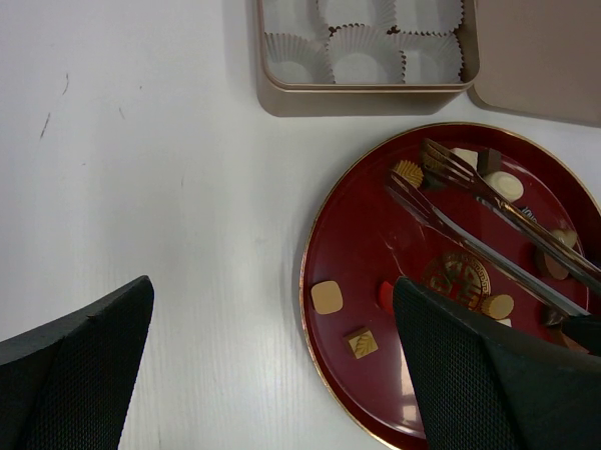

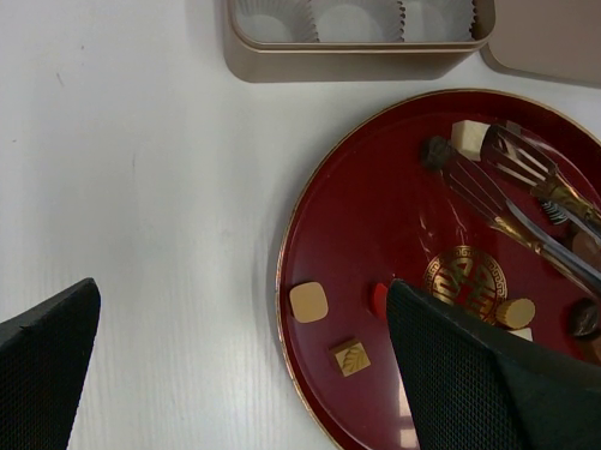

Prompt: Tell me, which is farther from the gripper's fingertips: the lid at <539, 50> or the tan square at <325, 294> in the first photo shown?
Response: the lid

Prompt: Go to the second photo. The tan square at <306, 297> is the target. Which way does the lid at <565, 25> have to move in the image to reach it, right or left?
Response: left

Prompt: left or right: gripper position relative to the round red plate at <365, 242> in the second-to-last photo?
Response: left

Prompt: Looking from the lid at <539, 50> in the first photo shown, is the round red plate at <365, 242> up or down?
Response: down

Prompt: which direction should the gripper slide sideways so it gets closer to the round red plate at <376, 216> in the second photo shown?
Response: right

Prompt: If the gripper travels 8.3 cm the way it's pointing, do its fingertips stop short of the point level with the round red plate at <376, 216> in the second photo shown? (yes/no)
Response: yes

